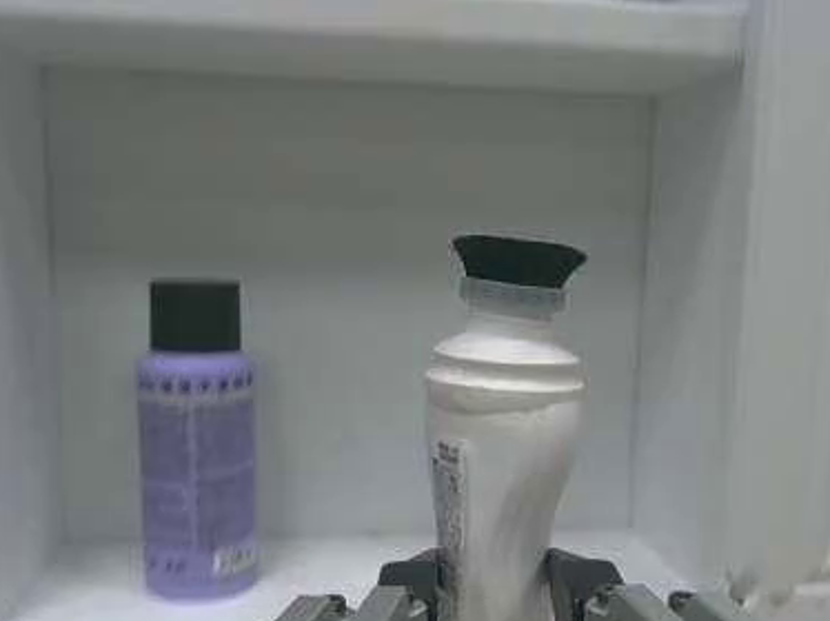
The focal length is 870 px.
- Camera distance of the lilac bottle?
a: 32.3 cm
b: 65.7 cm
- a
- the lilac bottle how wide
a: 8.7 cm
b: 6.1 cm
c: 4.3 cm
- c
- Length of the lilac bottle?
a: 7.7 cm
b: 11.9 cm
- b
